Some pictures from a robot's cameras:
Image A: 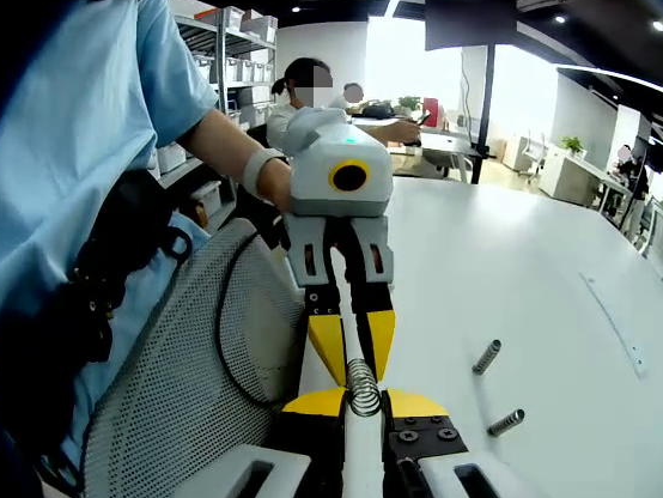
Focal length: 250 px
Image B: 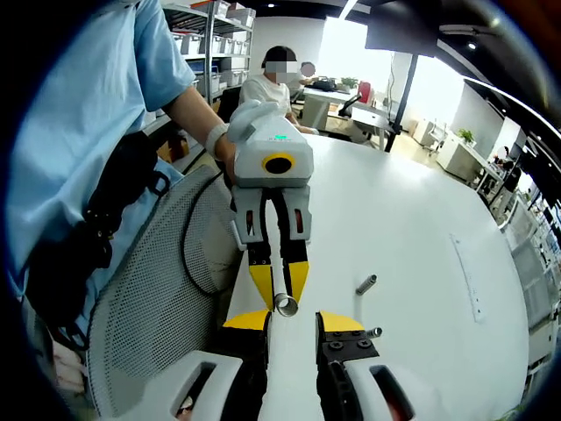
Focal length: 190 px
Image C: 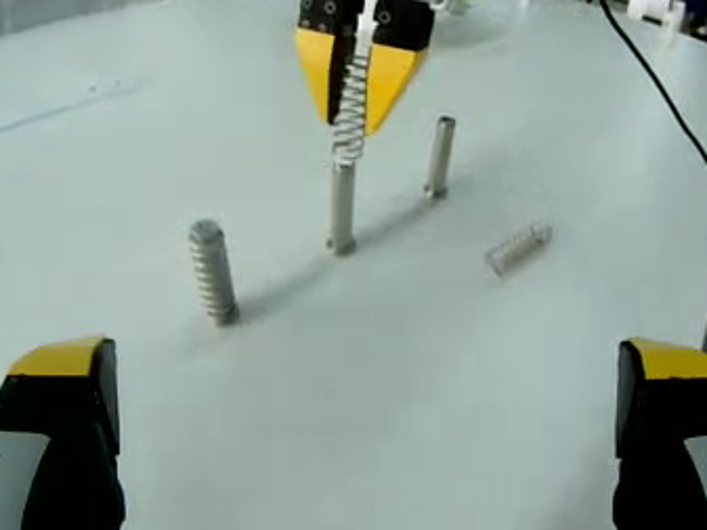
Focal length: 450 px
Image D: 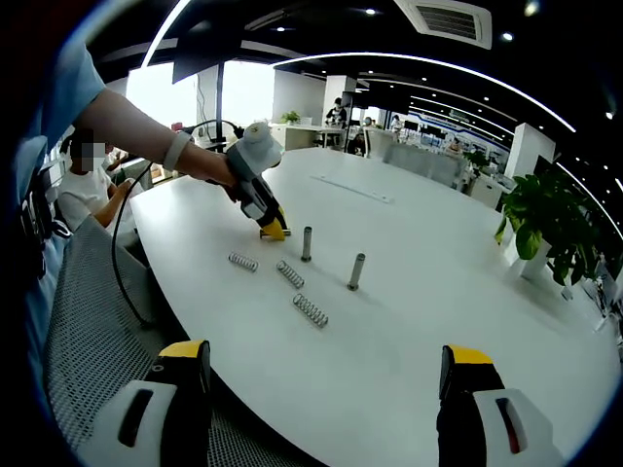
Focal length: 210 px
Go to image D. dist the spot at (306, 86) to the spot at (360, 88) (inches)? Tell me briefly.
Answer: Around 57.7 inches, point to point.
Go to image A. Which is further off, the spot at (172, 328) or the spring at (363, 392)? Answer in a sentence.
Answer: The farther one is the spot at (172, 328).
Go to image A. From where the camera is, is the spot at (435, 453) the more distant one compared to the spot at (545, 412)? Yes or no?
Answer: no
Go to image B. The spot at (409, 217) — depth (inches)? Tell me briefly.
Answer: Close to 17.5 inches.
